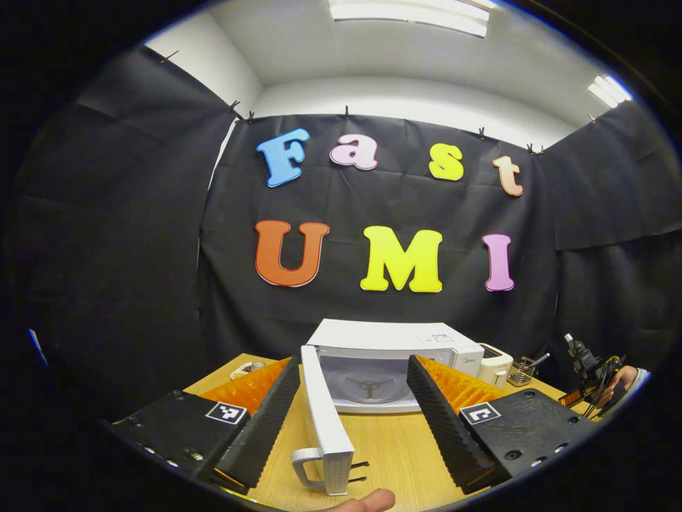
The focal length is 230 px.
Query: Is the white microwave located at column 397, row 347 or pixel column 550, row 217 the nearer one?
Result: That's the white microwave located at column 397, row 347.
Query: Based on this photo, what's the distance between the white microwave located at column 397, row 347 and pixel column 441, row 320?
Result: approx 481 mm
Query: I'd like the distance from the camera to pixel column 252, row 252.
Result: It's 862 mm away.
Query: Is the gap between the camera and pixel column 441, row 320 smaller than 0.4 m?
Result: no
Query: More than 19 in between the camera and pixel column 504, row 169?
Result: yes
